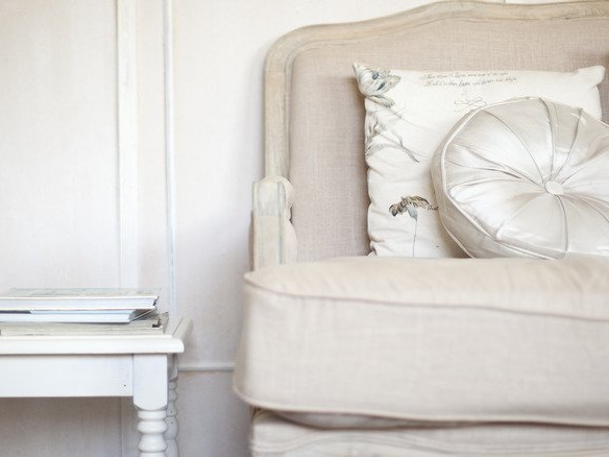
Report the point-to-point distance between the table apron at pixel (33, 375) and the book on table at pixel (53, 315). Approx. 0.10 m.
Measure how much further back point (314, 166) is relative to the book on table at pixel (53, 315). Approx. 0.31 m.
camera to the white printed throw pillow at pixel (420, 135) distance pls Approx. 1.85 m.
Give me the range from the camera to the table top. Approx. 1.60 m.
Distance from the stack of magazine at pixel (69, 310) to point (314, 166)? Approx. 0.56 m.
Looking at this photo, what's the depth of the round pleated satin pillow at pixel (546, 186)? Approx. 1.67 m.
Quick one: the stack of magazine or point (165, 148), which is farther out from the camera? Point (165, 148).
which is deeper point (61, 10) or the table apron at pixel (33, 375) Point (61, 10).
